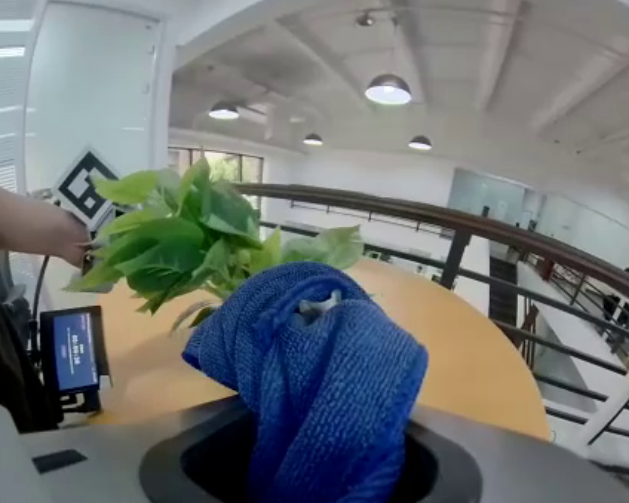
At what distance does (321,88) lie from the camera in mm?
4661

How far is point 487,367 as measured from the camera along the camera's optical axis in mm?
344

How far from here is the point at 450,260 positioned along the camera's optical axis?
2.793 feet

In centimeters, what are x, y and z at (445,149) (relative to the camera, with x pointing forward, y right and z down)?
(525.6, 341.1, -276.6)

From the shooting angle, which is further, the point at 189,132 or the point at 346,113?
the point at 346,113

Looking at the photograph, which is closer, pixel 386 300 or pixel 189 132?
pixel 386 300

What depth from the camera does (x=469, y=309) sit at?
554 mm

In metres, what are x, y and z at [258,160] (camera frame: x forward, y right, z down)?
(6.589, -1.672, -2.777)

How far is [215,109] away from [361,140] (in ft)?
13.51

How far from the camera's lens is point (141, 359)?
0.27 metres

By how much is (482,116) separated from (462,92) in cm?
120.0

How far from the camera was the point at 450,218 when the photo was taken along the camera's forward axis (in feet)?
2.70

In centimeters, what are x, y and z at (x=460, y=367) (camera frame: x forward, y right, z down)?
(35.0, 28.4, 21.6)

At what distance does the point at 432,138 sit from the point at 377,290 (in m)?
6.31

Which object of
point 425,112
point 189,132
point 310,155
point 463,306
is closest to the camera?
point 463,306

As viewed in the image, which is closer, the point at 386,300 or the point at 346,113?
the point at 386,300

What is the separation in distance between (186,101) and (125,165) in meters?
3.41

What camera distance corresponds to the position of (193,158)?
4939 millimetres

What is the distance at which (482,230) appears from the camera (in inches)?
29.89

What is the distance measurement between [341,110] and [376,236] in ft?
12.18

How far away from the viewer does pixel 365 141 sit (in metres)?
6.04

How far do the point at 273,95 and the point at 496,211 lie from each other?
6.52 metres

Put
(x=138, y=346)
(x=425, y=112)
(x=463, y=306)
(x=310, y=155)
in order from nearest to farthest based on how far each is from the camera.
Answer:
1. (x=138, y=346)
2. (x=463, y=306)
3. (x=425, y=112)
4. (x=310, y=155)
